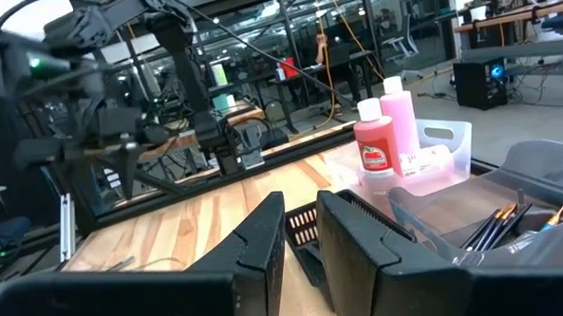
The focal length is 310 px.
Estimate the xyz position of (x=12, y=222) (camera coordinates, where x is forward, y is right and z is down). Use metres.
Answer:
(2.366, -2.099, 0.504)

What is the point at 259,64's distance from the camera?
388.0 centimetres

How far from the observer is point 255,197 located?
64.0 centimetres

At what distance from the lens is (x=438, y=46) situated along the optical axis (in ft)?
14.836

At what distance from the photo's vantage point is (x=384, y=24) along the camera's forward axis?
170.87 inches

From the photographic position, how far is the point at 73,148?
1.280ft

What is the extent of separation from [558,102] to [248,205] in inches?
138.83

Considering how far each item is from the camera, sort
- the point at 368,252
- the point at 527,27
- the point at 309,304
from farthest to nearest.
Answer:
the point at 527,27 > the point at 309,304 > the point at 368,252

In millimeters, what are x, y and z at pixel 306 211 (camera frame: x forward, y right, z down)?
(425, 33, 72)

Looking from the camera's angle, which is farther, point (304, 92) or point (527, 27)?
point (304, 92)

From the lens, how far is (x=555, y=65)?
9.782 ft

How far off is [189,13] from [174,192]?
40.7 cm

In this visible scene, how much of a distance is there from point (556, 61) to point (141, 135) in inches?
155.41

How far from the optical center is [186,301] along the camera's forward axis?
0.036 m

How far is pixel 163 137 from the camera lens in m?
0.488

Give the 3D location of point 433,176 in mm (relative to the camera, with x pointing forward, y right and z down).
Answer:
(430, 209, 25)

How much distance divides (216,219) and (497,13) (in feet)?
13.191

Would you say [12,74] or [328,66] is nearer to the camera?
[12,74]

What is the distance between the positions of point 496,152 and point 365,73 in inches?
87.29

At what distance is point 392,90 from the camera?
502 millimetres

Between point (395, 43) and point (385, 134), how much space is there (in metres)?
4.593

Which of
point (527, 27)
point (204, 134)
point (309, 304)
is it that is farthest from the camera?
point (527, 27)

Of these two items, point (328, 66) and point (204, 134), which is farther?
point (328, 66)
